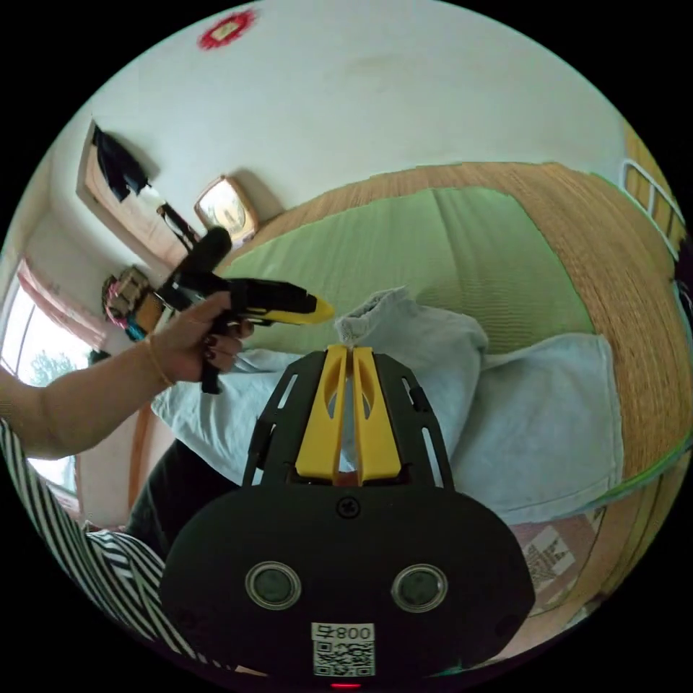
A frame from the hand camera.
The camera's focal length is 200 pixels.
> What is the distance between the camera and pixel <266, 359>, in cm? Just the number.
48.0
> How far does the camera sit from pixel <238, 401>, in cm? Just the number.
46.3
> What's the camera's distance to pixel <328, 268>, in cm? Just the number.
57.2
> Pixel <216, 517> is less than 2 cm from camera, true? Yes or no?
No
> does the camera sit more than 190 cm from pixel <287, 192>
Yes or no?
No
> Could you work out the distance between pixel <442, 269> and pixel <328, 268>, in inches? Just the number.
12.7
